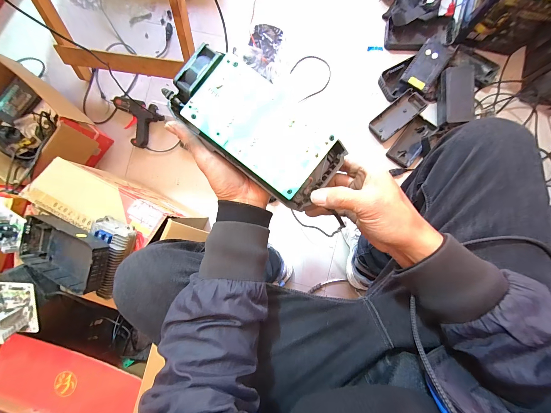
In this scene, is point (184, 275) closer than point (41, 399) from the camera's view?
Yes

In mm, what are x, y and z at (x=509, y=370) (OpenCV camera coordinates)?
(220, 154, 218)

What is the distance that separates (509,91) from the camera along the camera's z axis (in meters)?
0.73

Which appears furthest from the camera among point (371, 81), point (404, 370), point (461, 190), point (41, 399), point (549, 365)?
point (371, 81)

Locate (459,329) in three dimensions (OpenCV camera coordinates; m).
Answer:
(0.191, 0.128, 0.241)

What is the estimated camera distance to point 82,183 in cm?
54.5

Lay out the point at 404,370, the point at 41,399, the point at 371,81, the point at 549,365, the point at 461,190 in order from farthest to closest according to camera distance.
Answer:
the point at 371,81 → the point at 41,399 → the point at 461,190 → the point at 404,370 → the point at 549,365

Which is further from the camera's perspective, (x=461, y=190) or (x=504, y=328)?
(x=461, y=190)

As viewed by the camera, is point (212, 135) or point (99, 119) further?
point (99, 119)

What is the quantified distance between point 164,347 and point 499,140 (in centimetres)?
49.7

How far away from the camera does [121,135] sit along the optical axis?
0.83 metres

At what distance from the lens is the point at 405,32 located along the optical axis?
77.5 centimetres

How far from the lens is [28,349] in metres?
0.57

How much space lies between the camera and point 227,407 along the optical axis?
0.712ft

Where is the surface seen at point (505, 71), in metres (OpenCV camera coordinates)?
(0.753, -0.444, 0.763)

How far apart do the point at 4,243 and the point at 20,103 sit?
59.1 centimetres

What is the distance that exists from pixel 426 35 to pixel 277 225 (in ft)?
2.65

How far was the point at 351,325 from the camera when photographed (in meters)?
0.33

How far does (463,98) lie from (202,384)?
36.48 inches

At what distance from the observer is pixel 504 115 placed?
0.75 metres

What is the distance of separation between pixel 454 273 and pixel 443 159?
21.0 centimetres

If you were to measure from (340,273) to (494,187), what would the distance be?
0.54 m

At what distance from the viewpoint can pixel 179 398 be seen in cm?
21.8
